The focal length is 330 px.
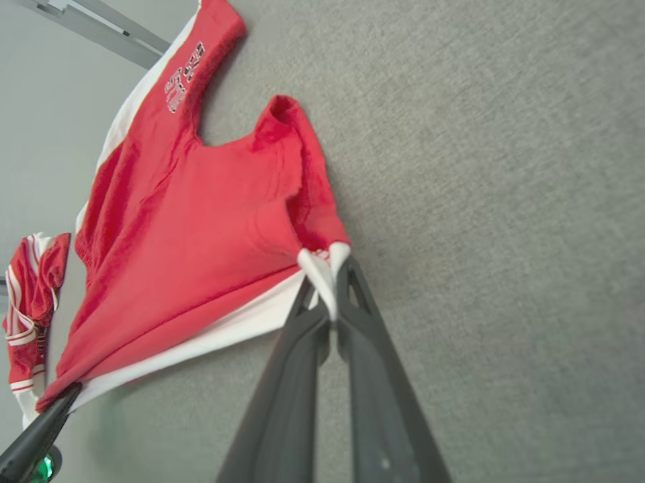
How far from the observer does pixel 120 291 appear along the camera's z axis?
10.50 inches

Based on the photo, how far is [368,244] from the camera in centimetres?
15.4

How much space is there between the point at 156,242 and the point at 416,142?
7.92 inches

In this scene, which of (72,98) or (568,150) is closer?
(568,150)

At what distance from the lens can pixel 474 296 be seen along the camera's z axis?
0.415 feet

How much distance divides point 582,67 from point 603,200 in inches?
1.90

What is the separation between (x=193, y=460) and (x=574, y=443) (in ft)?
0.74

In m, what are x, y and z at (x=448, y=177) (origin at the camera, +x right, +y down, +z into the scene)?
(0.051, -0.026, 0.136)

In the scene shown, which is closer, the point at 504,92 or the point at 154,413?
the point at 504,92

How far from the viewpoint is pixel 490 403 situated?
123 millimetres

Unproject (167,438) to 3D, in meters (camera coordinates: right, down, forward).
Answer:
(-0.119, 0.151, 0.249)

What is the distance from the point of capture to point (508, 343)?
11.9cm

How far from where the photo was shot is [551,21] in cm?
12.0

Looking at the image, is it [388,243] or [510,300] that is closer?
[510,300]

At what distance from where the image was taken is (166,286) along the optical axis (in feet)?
0.70

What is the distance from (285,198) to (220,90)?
151mm

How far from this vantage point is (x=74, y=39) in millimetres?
620
